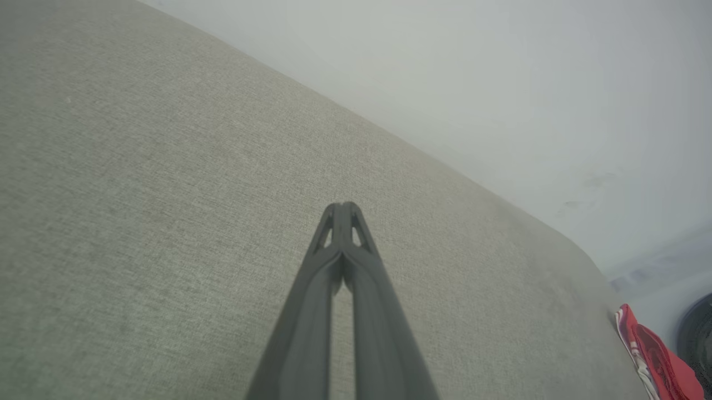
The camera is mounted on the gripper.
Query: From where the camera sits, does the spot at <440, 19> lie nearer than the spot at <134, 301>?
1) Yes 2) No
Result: 2) No
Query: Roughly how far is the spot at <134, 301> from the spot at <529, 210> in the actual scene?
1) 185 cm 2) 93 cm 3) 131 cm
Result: 2) 93 cm
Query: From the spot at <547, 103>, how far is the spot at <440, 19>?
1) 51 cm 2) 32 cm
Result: 2) 32 cm
